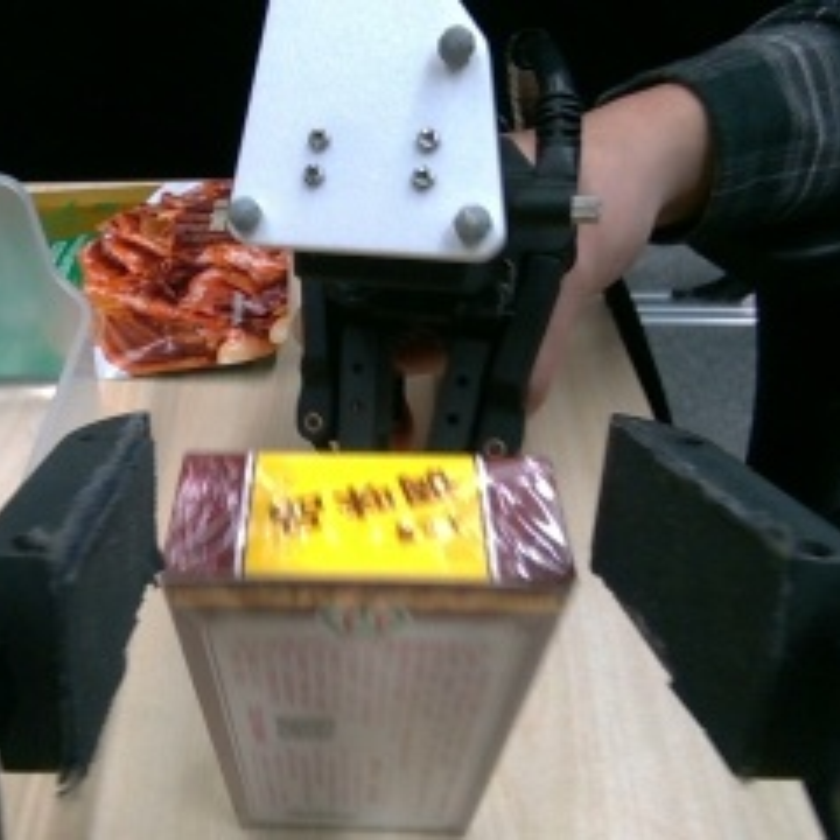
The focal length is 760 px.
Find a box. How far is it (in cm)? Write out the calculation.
Pixel: (369, 572)
Opposite edges: (181, 636), (544, 646)
Span in the image = sqrt((544 - 181)**2 + (646 - 636)**2) = 363 px
Real span ~ 5.4 cm
Depth = focal length * real span / span in the image = 760 * 5.4 / 363 = 11.3 cm
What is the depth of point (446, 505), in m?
0.114
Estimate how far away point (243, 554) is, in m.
0.103
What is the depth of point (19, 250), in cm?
27.2
